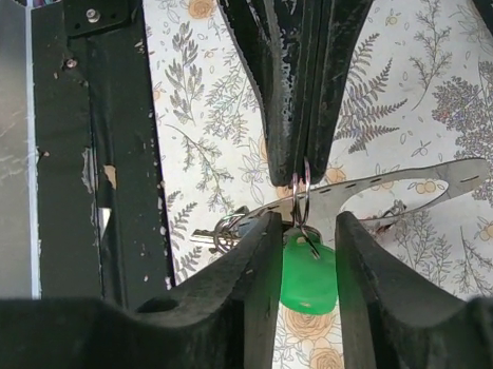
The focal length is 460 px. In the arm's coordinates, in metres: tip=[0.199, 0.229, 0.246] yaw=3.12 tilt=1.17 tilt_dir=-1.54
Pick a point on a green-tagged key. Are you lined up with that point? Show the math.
Green-tagged key: at (314, 275)
Spot straight below the gripper: (349, 271)
Error right in the picture: about -0.002 m
Error up in the picture: about -0.016 m
Picture right, in the arm's axes = (cos(yaw), sin(yaw)) = (cos(3.12), sin(3.12)) = (-1.000, 0.022)
Picture up, in the arm's axes = (-sin(yaw), cos(yaw)) = (-0.022, -1.000)
Move = error right * picture right + error up * picture up = -0.002 * (-1.000, 0.022) + (-0.016) * (-0.022, -1.000) = (0.002, 0.016) m
Target = tip + move = (0.199, 0.229) + (0.002, 0.016) = (0.201, 0.245) m
Distance to move = sqrt(0.002^2 + 0.016^2) = 0.016 m
Lined up (within 0.02 m)? 0.016 < 0.02, so yes
